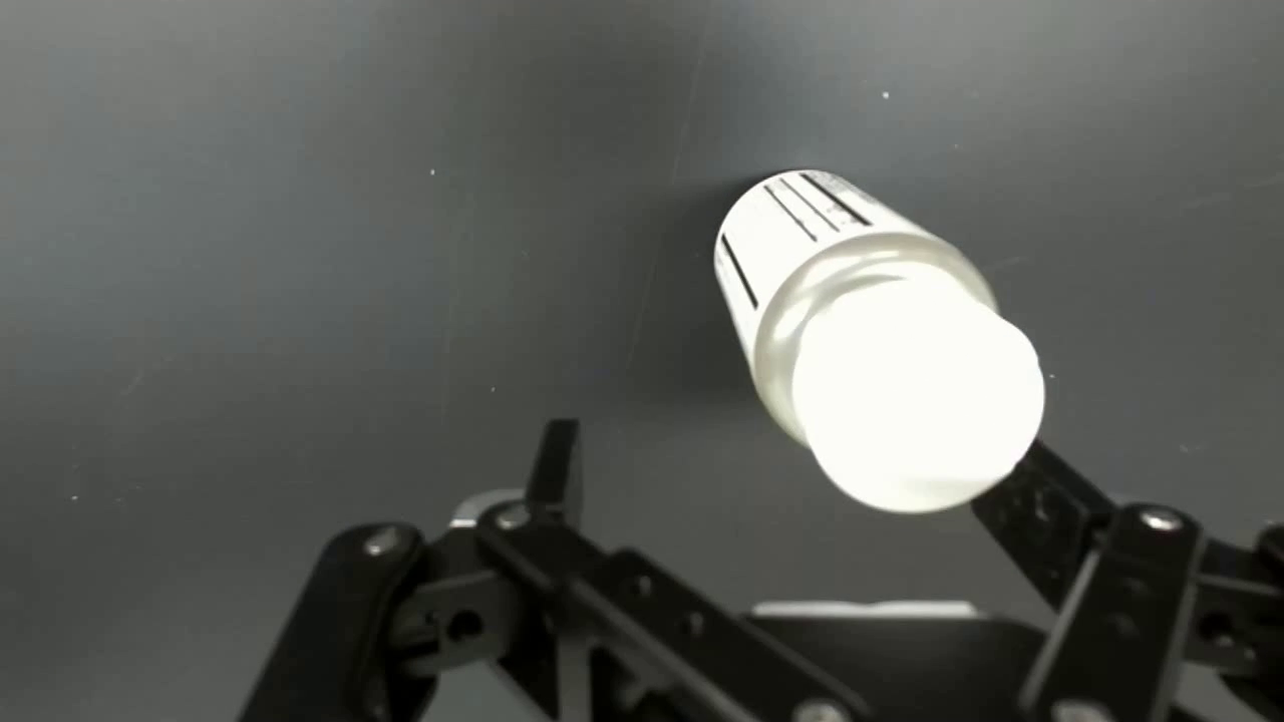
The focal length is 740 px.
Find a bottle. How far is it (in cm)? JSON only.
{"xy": [894, 367], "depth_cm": 12.4}
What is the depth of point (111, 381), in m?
0.235
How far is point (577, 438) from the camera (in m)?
0.146
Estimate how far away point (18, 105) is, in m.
0.202
